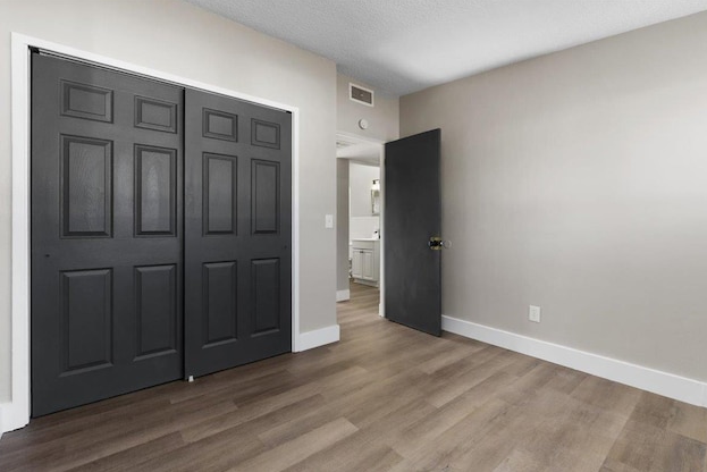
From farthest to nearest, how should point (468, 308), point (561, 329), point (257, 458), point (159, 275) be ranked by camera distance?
point (468, 308)
point (561, 329)
point (159, 275)
point (257, 458)

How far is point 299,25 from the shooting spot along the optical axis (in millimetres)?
2544

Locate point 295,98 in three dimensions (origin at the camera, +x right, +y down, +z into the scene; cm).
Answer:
(-51, -120, 289)

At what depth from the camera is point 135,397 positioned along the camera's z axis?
2108 mm

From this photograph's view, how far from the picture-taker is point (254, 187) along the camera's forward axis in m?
2.66

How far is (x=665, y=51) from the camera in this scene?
2315 mm

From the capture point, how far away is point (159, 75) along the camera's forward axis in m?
2.22

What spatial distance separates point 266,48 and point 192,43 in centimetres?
58

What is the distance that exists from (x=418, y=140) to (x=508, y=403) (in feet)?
8.50

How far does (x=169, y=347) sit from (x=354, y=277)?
184 inches

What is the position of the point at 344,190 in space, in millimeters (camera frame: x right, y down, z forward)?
(-145, -721, 5196)

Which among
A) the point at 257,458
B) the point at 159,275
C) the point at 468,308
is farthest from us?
the point at 468,308

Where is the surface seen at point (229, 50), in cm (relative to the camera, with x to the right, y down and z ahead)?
(-94, -141, 253)

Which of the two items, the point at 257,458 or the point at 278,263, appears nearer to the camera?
the point at 257,458

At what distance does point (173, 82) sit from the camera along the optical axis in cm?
229

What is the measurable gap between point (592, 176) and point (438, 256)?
1447 millimetres

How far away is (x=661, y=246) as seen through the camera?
232cm

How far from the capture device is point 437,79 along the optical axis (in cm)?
350

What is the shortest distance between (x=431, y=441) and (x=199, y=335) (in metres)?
1.71

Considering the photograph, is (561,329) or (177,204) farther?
(561,329)

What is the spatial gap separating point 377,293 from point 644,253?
12.2ft

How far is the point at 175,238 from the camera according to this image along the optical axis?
232cm

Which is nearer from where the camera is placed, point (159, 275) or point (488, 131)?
point (159, 275)
